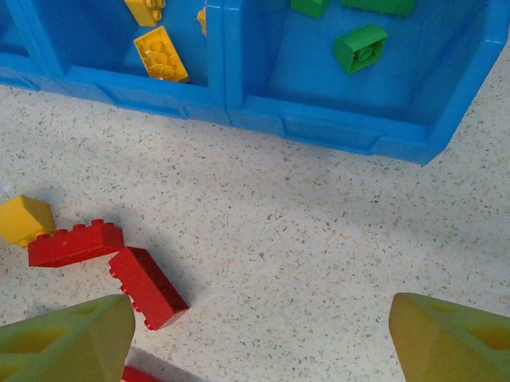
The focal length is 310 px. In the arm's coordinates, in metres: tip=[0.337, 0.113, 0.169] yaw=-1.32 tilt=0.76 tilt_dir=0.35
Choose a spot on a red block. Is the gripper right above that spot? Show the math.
Red block: pixel (156, 298)
Spot straight below the gripper: (280, 296)
Error right in the picture ~ -0.088 m
Error up in the picture ~ 0.000 m
Picture right, in the arm's axes = (cos(yaw), sin(yaw)) = (cos(-1.32), sin(-1.32)) = (0.248, -0.969)
Picture up, in the arm's axes = (-sin(yaw), cos(yaw)) = (0.969, 0.248)
Move = error right * picture right + error up * picture up = -0.088 * (0.248, -0.969) + 0.000 * (0.969, 0.248) = (-0.022, 0.085) m
Goal = tip + move = (0.337, 0.113) + (-0.022, 0.085) = (0.315, 0.198) m
Distance to move = sqrt((-0.022)**2 + 0.085**2) = 0.088 m
Lined up (within 0.02 m)? 0.088 >= 0.02, so no
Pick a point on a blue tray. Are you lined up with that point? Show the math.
Blue tray: pixel (266, 75)
Spot straight below the gripper: (280, 296)
Error right in the picture ~ -0.005 m
Error up in the picture ~ 0.183 m
Picture right, in the arm's axes = (cos(yaw), sin(yaw)) = (cos(-1.32), sin(-1.32)) = (0.248, -0.969)
Picture up, in the arm's axes = (-sin(yaw), cos(yaw)) = (0.969, 0.248)
Move = error right * picture right + error up * picture up = -0.005 * (0.248, -0.969) + 0.183 * (0.969, 0.248) = (0.176, 0.050) m
Goal = tip + move = (0.337, 0.113) + (0.176, 0.050) = (0.513, 0.163) m
Distance to move = sqrt(0.176**2 + 0.050**2) = 0.183 m
Lined up (within 0.02 m)? 0.183 >= 0.02, so no
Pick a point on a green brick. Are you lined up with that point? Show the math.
Green brick: pixel (358, 49)
Spot straight below the gripper: (280, 296)
Error right in the picture ~ 0.073 m
Error up in the picture ~ 0.198 m
Picture right, in the arm's axes = (cos(yaw), sin(yaw)) = (cos(-1.32), sin(-1.32)) = (0.248, -0.969)
Picture up, in the arm's axes = (-sin(yaw), cos(yaw)) = (0.969, 0.248)
Move = error right * picture right + error up * picture up = 0.073 * (0.248, -0.969) + 0.198 * (0.969, 0.248) = (0.210, -0.022) m
Goal = tip + move = (0.337, 0.113) + (0.210, -0.022) = (0.547, 0.091) m
Distance to move = sqrt(0.210**2 + (-0.022)**2) = 0.211 m
Lined up (within 0.02 m)? 0.211 >= 0.02, so no
